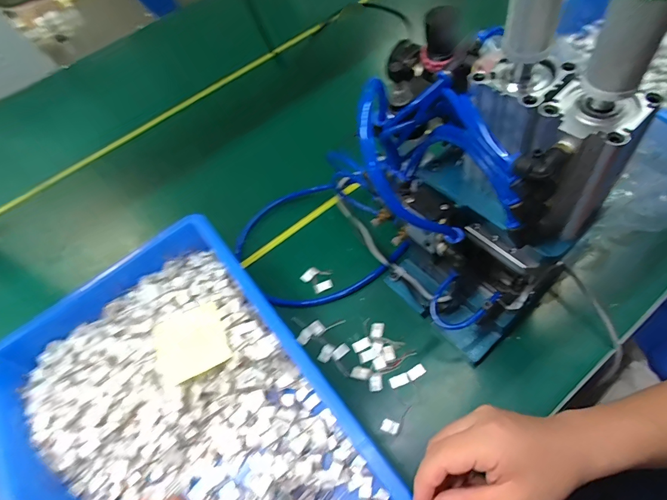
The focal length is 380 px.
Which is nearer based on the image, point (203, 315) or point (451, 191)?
point (451, 191)

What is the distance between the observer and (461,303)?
1.383 feet

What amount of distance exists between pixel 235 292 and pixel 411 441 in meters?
0.266

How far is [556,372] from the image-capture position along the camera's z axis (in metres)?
0.416

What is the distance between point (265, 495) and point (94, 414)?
0.690 ft

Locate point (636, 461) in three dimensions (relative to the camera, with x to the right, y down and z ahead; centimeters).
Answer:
(23.6, 16.5, 26.6)

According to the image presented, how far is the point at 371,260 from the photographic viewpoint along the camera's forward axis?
49.1cm

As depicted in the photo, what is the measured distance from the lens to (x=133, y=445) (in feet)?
1.417

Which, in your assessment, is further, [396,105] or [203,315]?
[203,315]

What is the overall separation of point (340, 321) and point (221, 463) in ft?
0.643

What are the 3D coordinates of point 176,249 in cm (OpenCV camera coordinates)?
(-20.8, -0.1, 53.4)

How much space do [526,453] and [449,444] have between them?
2.15 inches

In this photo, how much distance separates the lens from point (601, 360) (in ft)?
1.262

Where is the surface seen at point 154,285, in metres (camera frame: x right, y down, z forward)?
(-0.226, 0.046, 0.513)

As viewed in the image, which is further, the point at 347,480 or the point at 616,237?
the point at 616,237

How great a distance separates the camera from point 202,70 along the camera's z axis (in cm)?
96.7

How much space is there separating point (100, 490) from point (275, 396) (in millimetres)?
197

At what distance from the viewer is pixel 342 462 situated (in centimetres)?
38.3

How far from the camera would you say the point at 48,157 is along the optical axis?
3.378 feet

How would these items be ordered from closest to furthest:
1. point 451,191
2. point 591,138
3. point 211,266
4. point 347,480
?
1. point 591,138
2. point 451,191
3. point 347,480
4. point 211,266

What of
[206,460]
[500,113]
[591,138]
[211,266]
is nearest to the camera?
[591,138]

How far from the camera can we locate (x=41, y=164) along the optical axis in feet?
3.384

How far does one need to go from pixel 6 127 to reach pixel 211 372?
93.3 centimetres
